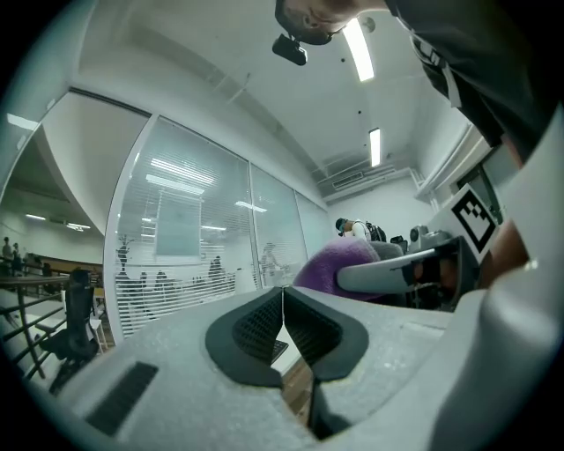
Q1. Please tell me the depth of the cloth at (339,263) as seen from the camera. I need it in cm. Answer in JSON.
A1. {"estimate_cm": 14.5}

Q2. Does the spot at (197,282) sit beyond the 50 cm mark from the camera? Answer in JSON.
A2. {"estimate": true}

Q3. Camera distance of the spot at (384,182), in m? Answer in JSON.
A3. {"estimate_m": 3.150}

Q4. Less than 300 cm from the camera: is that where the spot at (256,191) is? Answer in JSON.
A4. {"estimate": true}

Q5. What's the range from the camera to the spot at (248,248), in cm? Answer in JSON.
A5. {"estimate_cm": 118.8}

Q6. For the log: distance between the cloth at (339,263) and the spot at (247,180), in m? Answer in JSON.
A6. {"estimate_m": 1.431}

